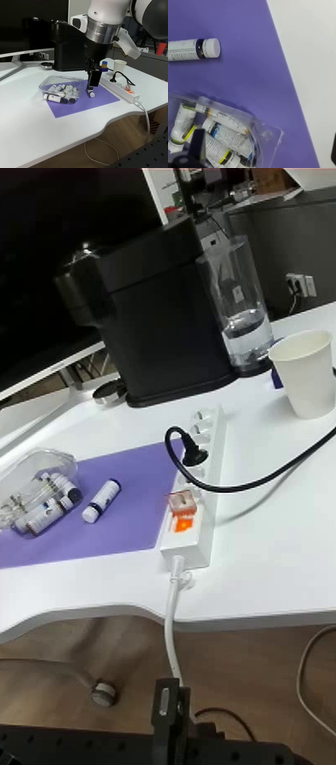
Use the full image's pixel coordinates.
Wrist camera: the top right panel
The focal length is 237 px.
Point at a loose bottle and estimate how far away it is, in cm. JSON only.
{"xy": [181, 49], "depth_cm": 28.4}
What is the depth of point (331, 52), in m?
0.251
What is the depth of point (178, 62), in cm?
31.9
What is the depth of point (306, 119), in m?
0.285
